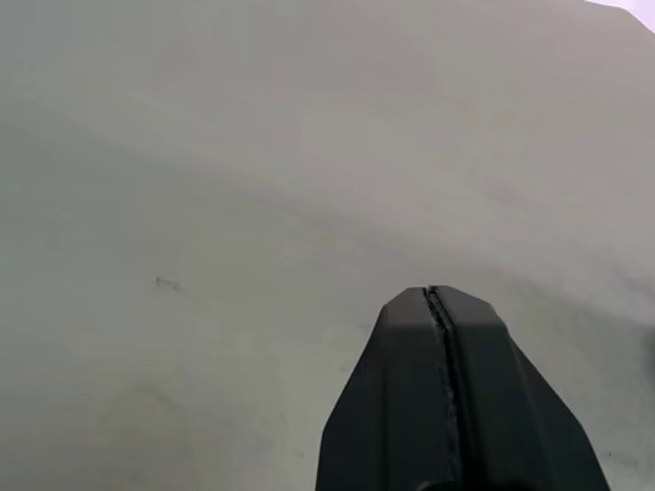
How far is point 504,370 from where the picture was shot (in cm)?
6.7

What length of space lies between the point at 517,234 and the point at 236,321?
17.9cm

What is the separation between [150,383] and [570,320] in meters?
0.201

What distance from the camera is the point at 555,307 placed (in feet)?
0.920

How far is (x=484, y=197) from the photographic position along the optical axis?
34.1 cm

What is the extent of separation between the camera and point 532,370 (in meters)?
0.070

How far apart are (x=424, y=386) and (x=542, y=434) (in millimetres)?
14

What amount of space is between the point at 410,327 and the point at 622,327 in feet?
0.835

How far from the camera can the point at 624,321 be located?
28.7cm

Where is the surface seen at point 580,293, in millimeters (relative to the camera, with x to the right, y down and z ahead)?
(138, 26, 295)

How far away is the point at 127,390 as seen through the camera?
0.190m

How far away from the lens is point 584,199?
37.6 cm

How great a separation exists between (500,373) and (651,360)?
0.253m

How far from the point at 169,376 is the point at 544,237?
0.755ft

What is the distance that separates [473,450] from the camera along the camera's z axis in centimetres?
5.9

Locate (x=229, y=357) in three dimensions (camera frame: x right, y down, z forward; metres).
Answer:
(-0.035, 0.041, 0.209)

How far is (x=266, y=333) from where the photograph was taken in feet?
0.725

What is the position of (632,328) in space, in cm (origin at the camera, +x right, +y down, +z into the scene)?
(16.2, 4.4, 28.4)
